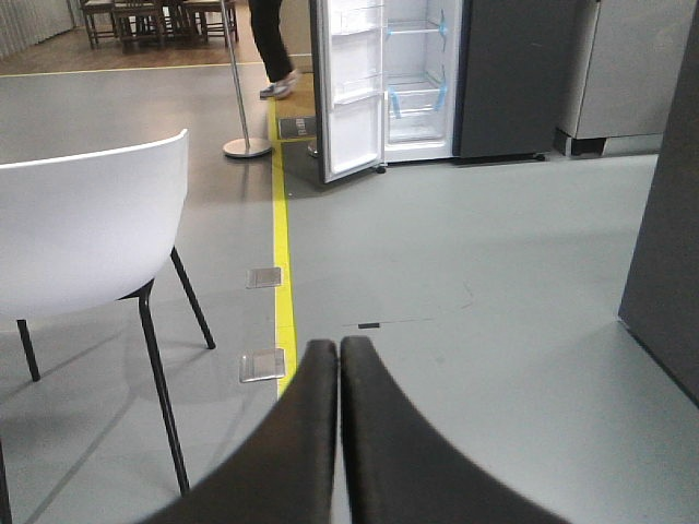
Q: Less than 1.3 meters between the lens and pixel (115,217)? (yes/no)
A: Yes
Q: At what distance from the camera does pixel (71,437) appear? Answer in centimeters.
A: Roughly 127.2 centimeters
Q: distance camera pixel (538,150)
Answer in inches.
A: Roughly 105.7 inches
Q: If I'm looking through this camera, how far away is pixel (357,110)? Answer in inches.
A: Roughly 94.2 inches
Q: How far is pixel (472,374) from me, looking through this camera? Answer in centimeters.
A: Roughly 139.4 centimeters
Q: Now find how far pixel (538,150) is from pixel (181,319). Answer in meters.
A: Roughly 1.927 meters
